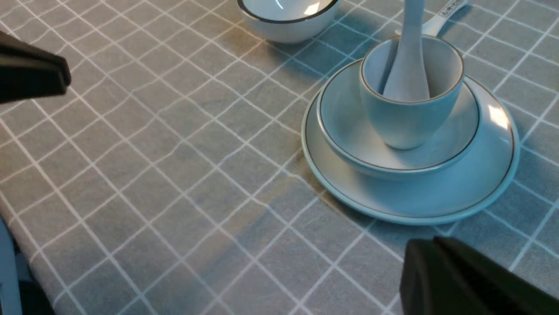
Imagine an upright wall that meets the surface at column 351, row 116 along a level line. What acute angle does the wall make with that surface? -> ~54 deg.
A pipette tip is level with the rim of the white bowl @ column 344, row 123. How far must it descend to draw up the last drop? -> ~44 mm.
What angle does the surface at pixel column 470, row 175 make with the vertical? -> ~79 deg.
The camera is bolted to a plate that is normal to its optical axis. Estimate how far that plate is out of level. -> ~36 deg.
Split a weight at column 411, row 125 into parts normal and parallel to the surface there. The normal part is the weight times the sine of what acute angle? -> ~9 deg.
